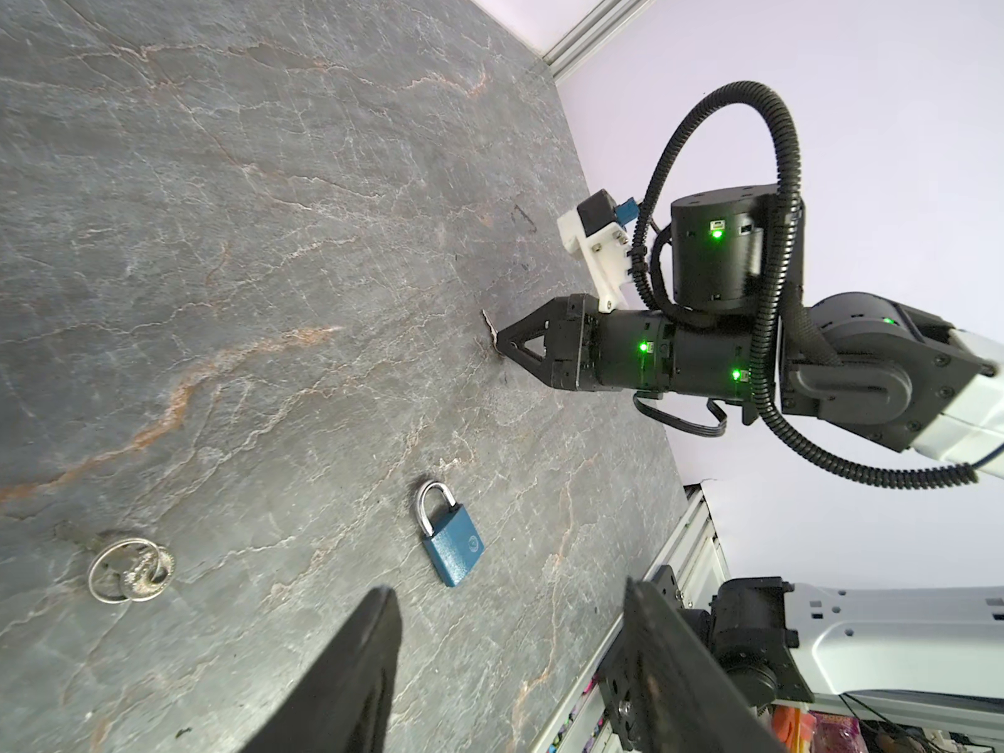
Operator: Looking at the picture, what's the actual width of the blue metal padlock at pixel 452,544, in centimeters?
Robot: 4 centimeters
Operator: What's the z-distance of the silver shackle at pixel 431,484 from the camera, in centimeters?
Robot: 30 centimeters
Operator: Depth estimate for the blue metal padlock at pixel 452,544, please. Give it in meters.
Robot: 0.28 meters
